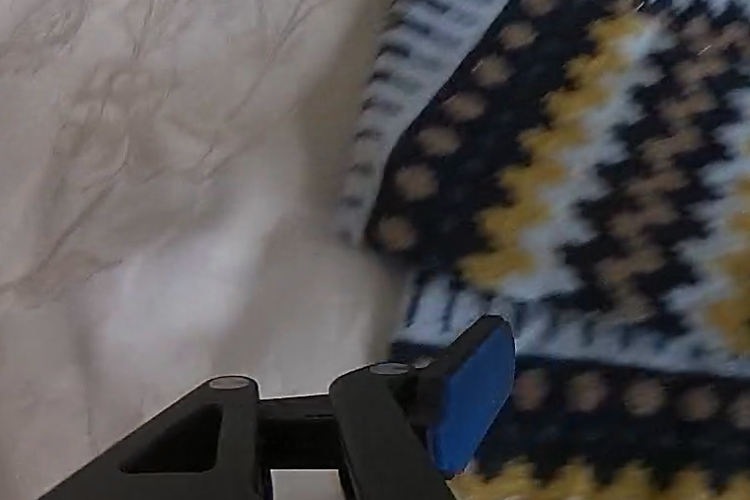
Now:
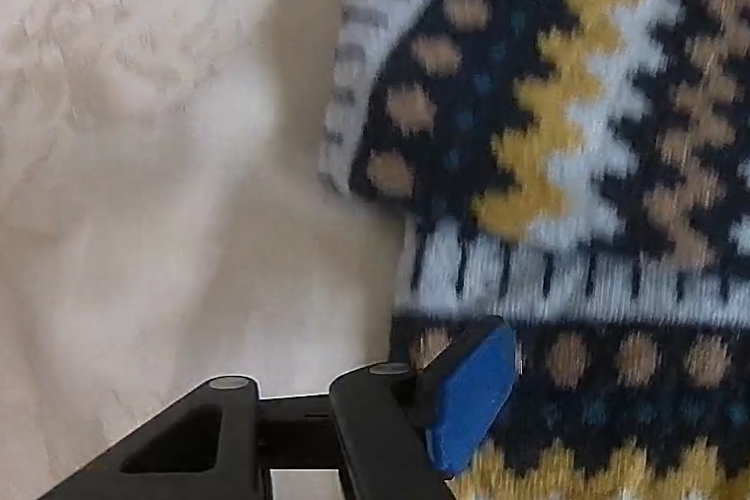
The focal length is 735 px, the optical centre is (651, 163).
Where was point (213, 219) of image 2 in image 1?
[248, 260]
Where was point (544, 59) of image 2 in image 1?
[523, 150]
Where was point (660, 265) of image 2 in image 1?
[608, 318]
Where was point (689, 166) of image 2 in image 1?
[636, 240]
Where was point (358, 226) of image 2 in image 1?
[367, 274]
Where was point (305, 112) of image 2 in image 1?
[328, 180]
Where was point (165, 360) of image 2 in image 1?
[199, 369]
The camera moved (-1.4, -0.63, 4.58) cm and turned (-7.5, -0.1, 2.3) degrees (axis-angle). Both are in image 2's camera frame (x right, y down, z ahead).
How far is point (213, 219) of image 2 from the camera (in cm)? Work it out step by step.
Same point in image 1: (248, 260)
Lens distortion: too large to triangulate
Estimated depth ≈ 17.5 cm
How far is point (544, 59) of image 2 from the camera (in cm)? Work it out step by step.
Same point in image 1: (523, 150)
Lens distortion: small
Corrected for the turn = (523, 150) rotated by (7.5, 0.1, -2.3) degrees = (521, 58)
Parallax in x = 521 - 544 = -23 px
Pixels from centre = 521 - 651 = -130 px
Depth = (focal length · move right - pixels from centre · move ahead) / parallax = (735 · (-1.4) - (-130) · 4.58) / (-23) = (-1029 - (-595.4)) / (-23) = -433.6 / (-23) = 18.9 cm
